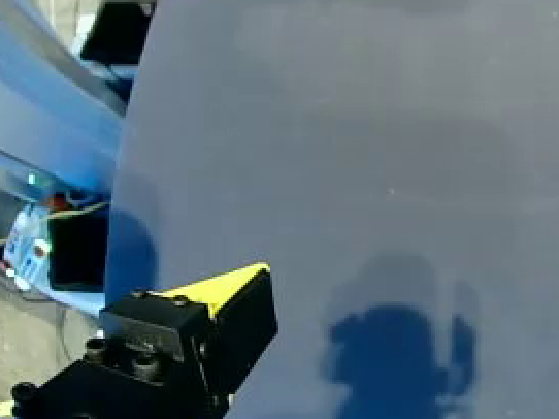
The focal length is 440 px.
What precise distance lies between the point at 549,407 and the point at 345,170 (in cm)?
30.5

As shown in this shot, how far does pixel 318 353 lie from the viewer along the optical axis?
0.394 m

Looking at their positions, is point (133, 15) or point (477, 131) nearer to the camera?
point (477, 131)

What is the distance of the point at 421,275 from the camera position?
378mm

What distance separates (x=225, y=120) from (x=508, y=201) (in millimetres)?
296

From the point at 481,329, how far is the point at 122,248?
0.374 m

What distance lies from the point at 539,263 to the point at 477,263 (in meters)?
0.060

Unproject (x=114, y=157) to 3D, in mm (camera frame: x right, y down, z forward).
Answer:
(-369, -91, 909)

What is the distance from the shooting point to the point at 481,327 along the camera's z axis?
356mm

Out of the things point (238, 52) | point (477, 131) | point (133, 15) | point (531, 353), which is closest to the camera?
point (531, 353)

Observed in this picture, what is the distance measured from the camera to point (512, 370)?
341 millimetres

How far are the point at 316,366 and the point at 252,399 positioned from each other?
0.251 ft

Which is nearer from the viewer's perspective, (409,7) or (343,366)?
(343,366)

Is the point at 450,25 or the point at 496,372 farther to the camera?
the point at 450,25

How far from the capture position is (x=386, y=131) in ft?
1.330

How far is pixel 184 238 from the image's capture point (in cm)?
44.7

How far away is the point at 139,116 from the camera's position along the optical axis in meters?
0.488

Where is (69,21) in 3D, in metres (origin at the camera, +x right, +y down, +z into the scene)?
(-0.986, -0.714, 1.632)

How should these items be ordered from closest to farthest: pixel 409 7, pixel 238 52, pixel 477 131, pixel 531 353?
pixel 531 353 < pixel 477 131 < pixel 409 7 < pixel 238 52

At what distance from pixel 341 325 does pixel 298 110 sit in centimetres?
21.3

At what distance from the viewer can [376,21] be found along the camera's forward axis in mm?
426

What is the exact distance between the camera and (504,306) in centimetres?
35.2

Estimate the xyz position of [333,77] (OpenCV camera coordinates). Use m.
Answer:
(0.053, -0.135, 0.430)
